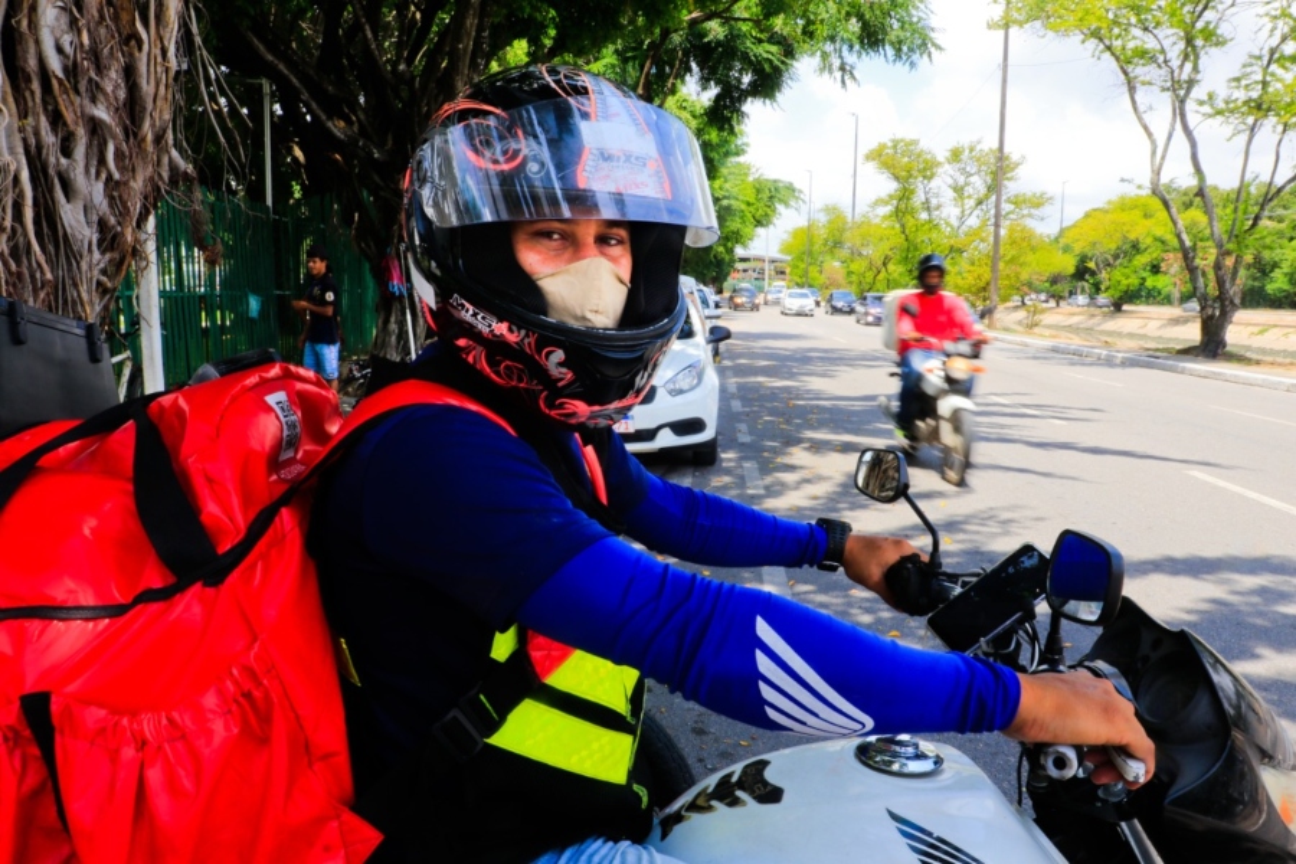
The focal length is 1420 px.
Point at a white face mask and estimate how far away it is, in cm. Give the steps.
Location: (585, 294)
Edges: (540, 290), (625, 297)
Size in pixels = √((625 − 540)² + (297 − 290)²) = 85 px
Real size ≈ 8.0 cm
Depth = focal length × real size / size in pixels = 1420 × 8.0 / 85 = 133.6 cm
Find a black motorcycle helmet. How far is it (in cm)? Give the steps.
Location: (555, 179)
Edges: (534, 66), (575, 424)
Size in pixels = √((575 − 534)² + (424 − 66)²) = 360 px
Real size ≈ 34.2 cm
Depth = focal length × real size / size in pixels = 1420 × 34.2 / 360 = 134.9 cm
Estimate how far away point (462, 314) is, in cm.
131.7
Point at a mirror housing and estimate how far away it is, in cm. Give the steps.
Location: (1085, 579)
Edges: (1076, 532), (1095, 625)
Size in pixels = √((1095 − 1076)² + (625 − 532)²) = 95 px
Real size ≈ 8.1 cm
Depth = focal length × real size / size in pixels = 1420 × 8.1 / 95 = 121.1 cm
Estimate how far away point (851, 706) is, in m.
1.150
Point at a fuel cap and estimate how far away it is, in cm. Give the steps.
Location: (900, 756)
Edges: (856, 749), (943, 762)
Size in pixels = √((943 − 856)² + (762 − 749)²) = 88 px
Real size ≈ 7.9 cm
Depth = focal length × real size / size in pixels = 1420 × 7.9 / 88 = 127.5 cm
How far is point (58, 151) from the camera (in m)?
1.894
